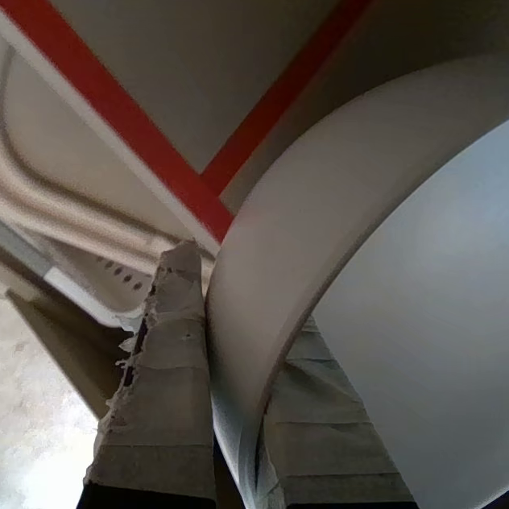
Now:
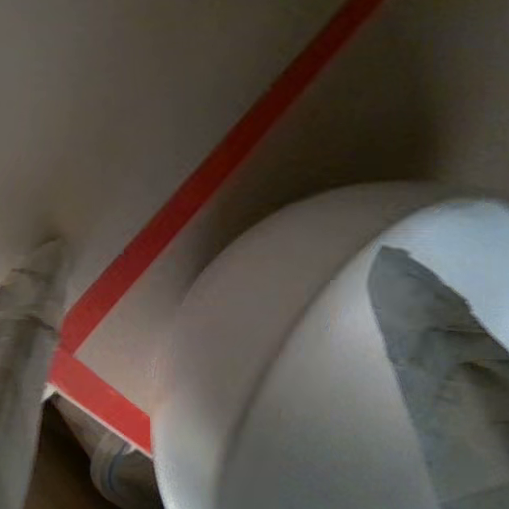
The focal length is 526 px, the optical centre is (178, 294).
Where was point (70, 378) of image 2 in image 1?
[215, 224]
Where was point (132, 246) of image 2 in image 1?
[269, 99]
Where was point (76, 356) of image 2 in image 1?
[220, 204]
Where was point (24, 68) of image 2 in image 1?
out of view
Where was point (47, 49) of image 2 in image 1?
out of view
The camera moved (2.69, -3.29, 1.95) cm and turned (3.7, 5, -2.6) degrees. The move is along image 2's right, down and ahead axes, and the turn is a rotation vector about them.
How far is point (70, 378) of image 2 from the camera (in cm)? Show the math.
Same point in image 1: (215, 224)
Lens distortion: small
Without the rotation = (215, 224) rotated by (-3.7, -5, 2.6) degrees = (171, 259)
Shift in y = 259 - 378 = -119 px
Pixels from centre = 259 - 294 = -35 px
Depth = (focal length * move down - pixels from centre * move ahead) / shift = (526 * (-3.29) - (-35) * 1.95) / (-119) = (-1730.54 - (-68.25)) / (-119) = -1662.29 / (-119) = 14.0 cm
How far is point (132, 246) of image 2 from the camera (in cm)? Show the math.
Same point in image 1: (269, 99)
Lens distortion: small
Without the rotation = (269, 99) rotated by (-3.7, -5, 2.6) degrees = (229, 142)
Shift in y = 142 - 246 = -104 px
Pixels from centre = 142 - 294 = -152 px
Depth = (focal length * move down - pixels from centre * move ahead) / shift = (526 * (-3.29) - (-152) * 1.95) / (-104) = (-1730.54 - (-296.4)) / (-104) = -1434.14 / (-104) = 13.8 cm
